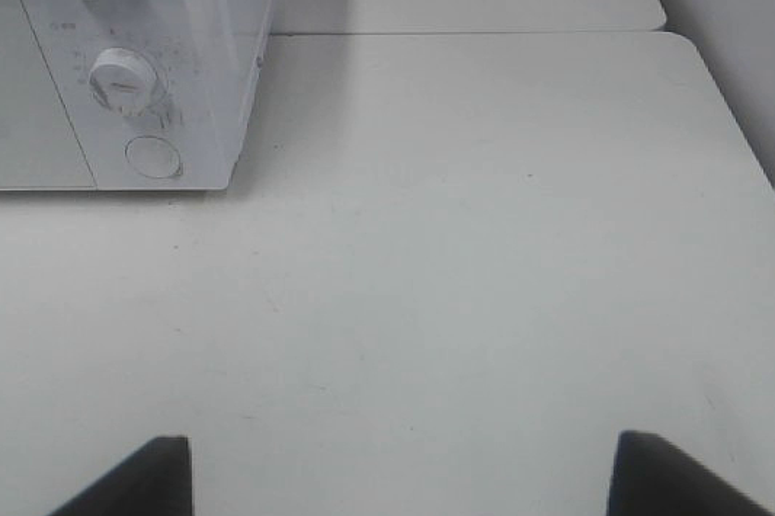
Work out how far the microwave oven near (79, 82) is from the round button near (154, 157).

Best guess: 0.066 m.

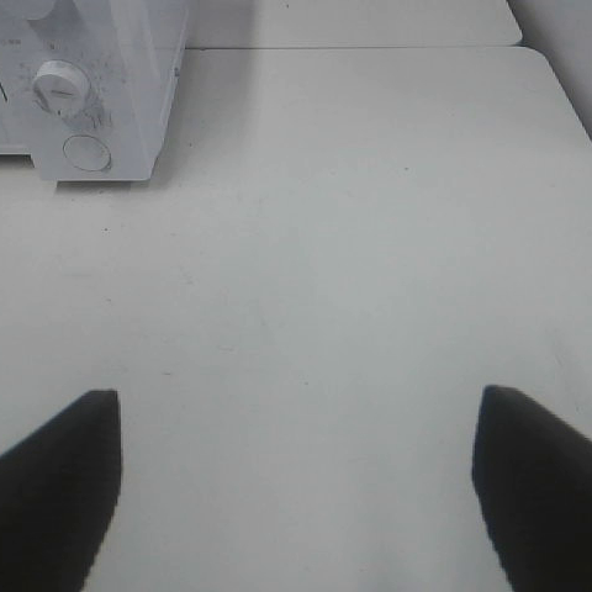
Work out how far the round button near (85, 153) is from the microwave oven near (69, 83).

Best guess: 0.074 m.

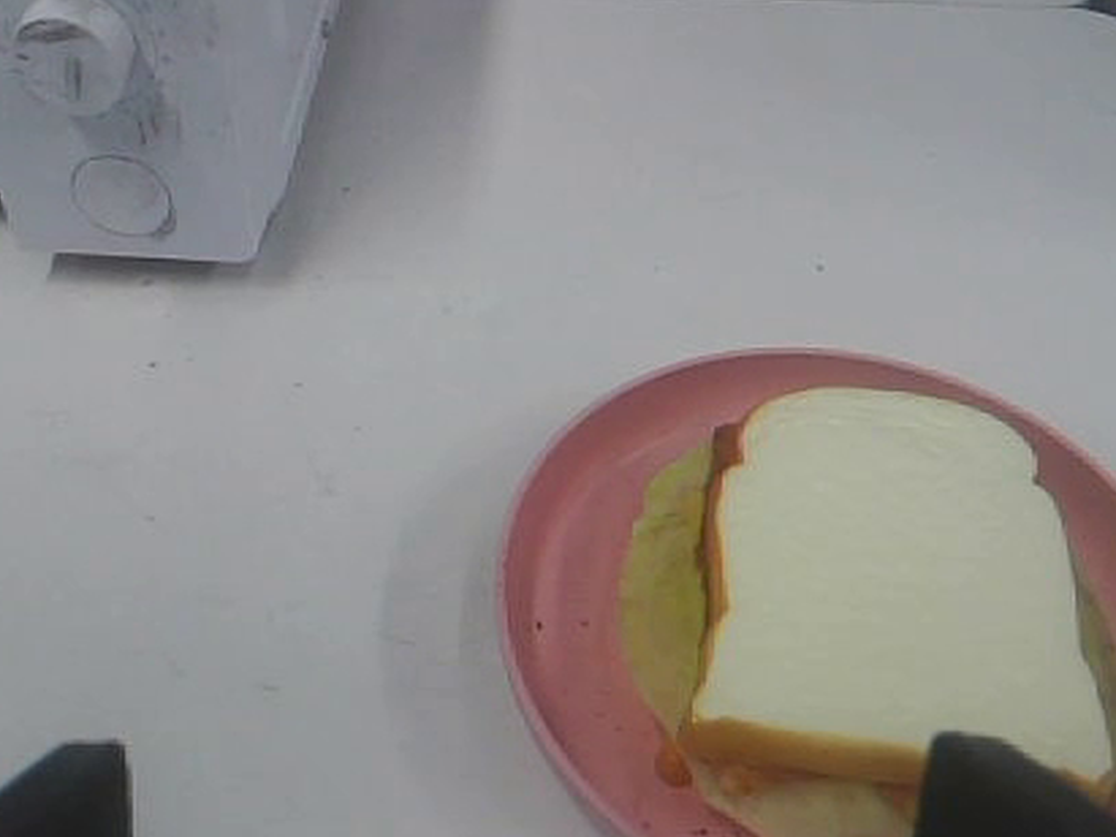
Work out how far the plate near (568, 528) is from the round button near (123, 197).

Best guess: 0.212 m.

